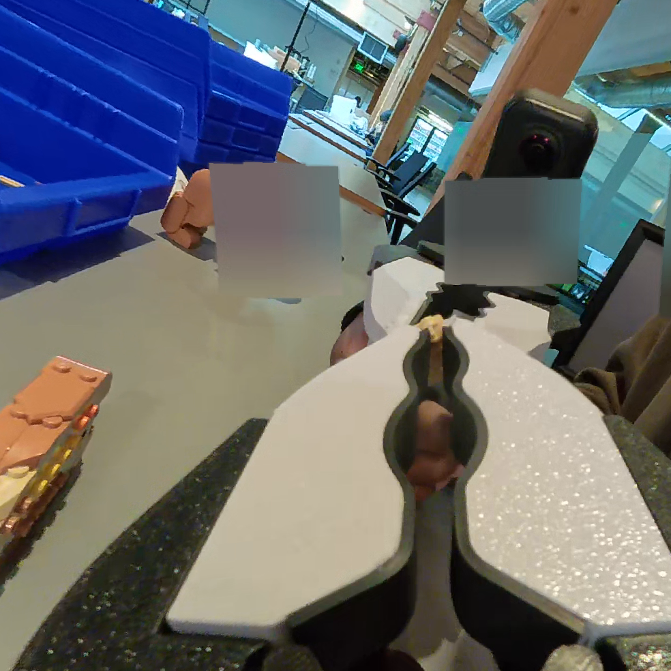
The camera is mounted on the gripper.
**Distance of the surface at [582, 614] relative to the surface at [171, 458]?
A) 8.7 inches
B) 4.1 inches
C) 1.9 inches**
A

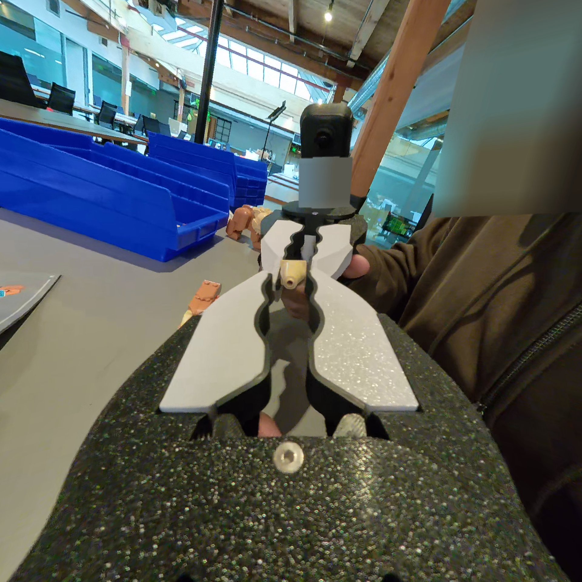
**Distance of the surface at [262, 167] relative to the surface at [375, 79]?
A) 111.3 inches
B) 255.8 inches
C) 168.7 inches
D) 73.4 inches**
C

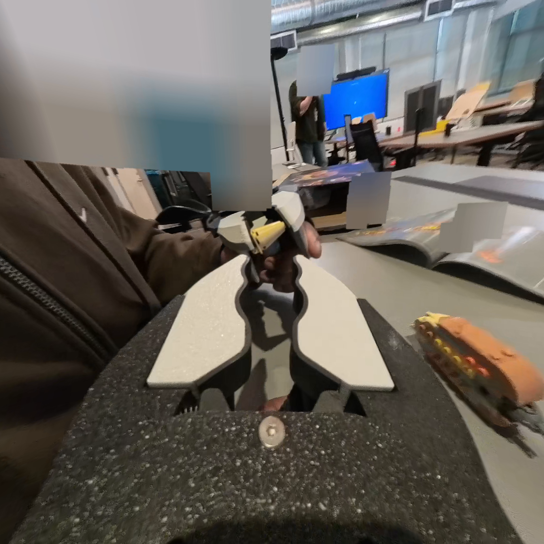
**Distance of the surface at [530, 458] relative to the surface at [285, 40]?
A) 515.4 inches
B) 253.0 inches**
B

